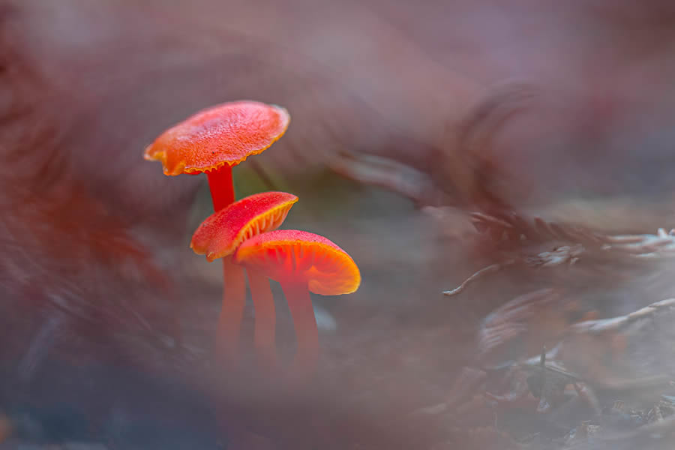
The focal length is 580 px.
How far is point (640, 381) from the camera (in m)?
0.081
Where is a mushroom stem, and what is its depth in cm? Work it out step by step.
Location: (229, 274)
Endpoints: (223, 166), (233, 362)
Size in pixels = sqrt((233 - 223)^2 + (362 - 166)^2) = 196 px
Real size ≈ 3.3 cm
Distance = focal length * real size / size in pixels = 580 * 3.3 / 196 = 9.8 cm
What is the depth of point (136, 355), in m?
0.081
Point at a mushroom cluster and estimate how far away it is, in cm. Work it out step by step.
Location: (253, 229)
Endpoints: (205, 110), (311, 371)
Size in pixels = sqrt((311 - 205)^2 + (371 - 110)^2) = 282 px
Real size ≈ 4.4 cm
Distance = focal length * real size / size in pixels = 580 * 4.4 / 282 = 9.0 cm
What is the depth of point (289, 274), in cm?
9.2
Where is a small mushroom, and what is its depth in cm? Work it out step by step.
Location: (218, 159)
Endpoints: (220, 105), (225, 341)
Size in pixels = sqrt((225 - 220)^2 + (341 - 105)^2) = 236 px
Real size ≈ 3.7 cm
Distance = focal length * real size / size in pixels = 580 * 3.7 / 236 = 9.1 cm
